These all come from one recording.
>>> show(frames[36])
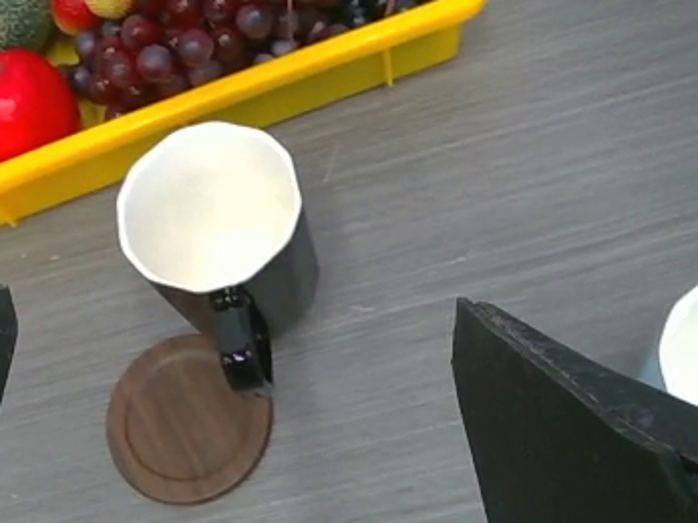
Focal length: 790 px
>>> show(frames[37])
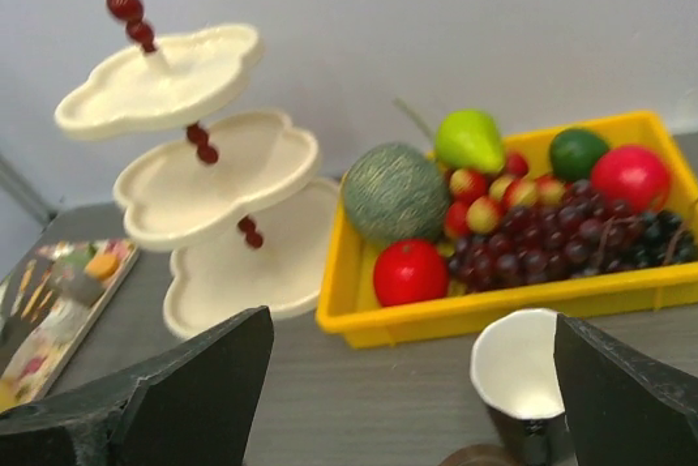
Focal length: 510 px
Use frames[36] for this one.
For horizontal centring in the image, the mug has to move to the right.
